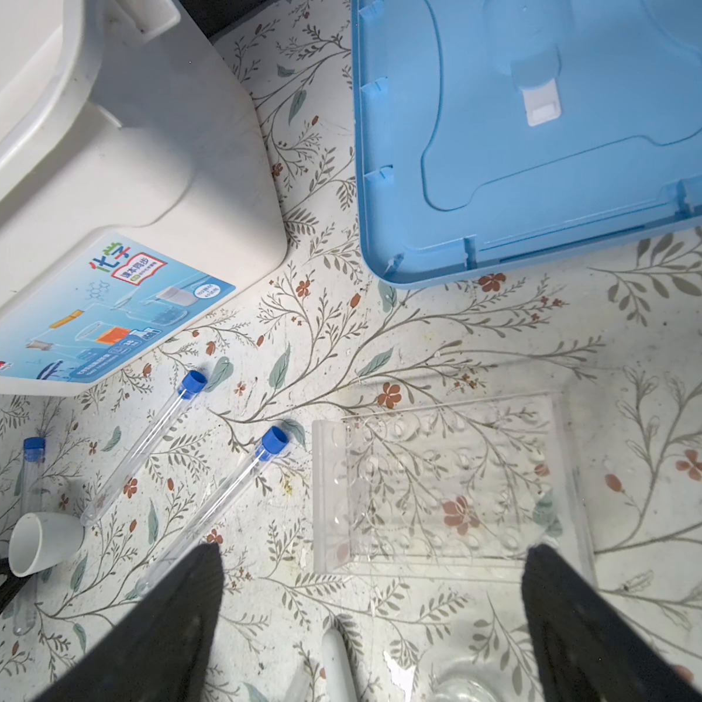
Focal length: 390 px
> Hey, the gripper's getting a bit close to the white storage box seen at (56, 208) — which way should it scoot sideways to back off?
right
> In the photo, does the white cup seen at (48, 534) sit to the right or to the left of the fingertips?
left
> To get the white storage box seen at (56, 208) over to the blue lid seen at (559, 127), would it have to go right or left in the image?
right
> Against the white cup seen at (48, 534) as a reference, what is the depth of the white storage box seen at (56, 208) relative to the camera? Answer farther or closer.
closer
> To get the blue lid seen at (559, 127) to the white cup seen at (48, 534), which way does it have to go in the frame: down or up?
down
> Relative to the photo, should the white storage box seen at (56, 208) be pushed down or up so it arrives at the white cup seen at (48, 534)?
down
